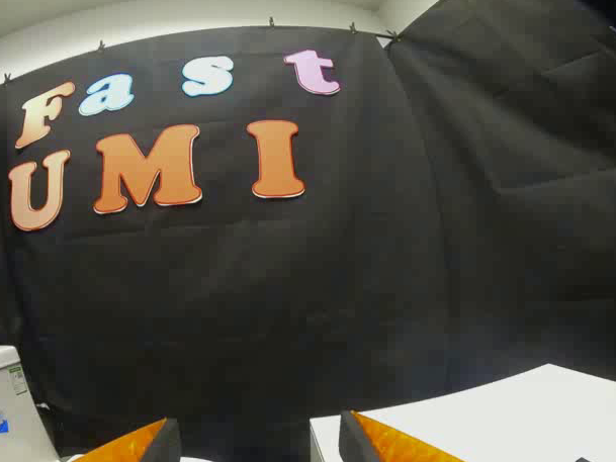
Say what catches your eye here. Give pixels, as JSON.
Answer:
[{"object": "white desk", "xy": [513, 419]}]

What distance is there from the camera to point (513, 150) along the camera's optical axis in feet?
3.78

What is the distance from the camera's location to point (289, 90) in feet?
4.04

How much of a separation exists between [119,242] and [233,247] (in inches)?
16.53

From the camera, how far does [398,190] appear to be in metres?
1.18

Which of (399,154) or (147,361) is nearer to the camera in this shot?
(147,361)

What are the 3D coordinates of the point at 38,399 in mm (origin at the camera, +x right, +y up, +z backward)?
(-1213, -835, -892)

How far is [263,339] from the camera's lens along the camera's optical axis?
102.3cm

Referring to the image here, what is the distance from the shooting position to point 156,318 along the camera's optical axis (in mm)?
993

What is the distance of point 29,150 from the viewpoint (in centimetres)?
104.0

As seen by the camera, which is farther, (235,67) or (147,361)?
(235,67)

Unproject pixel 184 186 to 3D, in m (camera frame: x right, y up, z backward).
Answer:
(-0.426, 0.193, -1.089)

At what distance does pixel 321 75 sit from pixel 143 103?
756mm

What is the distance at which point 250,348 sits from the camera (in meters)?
1.01

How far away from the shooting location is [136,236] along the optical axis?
1.04 m

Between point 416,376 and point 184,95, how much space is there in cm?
155.2

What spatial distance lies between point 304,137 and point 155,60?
858 millimetres
